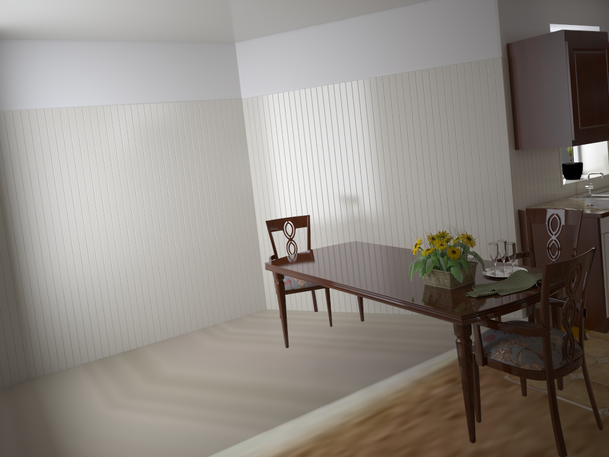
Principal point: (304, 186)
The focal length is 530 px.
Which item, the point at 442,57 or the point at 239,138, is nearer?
the point at 442,57

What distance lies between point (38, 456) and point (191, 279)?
1887mm

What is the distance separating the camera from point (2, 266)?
3733 millimetres

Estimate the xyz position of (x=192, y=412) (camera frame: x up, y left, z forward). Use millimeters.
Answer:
(-1317, 649, 3061)

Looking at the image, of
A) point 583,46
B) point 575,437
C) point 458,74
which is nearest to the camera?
point 575,437

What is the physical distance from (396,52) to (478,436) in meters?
2.77

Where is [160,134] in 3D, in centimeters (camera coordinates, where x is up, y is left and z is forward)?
(43, 119, 435)

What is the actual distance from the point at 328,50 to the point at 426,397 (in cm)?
275

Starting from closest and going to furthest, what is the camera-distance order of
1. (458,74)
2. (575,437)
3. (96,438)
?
(575,437)
(96,438)
(458,74)

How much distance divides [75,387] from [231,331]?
125 cm

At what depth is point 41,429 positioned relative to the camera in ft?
10.0

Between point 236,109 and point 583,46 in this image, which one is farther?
point 236,109

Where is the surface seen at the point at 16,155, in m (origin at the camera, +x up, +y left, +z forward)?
(0.23, 2.07, 3.78)

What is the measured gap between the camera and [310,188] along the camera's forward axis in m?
4.56

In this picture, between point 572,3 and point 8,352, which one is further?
point 572,3

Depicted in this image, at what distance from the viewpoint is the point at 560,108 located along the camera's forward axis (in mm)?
3568

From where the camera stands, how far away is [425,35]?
4.02 m

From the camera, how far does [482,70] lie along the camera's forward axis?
387 cm

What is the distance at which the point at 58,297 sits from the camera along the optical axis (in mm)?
3931

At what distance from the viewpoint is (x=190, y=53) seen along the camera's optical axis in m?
4.49

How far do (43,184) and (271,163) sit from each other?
1835 millimetres

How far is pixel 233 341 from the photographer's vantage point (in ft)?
13.6

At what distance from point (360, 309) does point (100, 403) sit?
1789mm
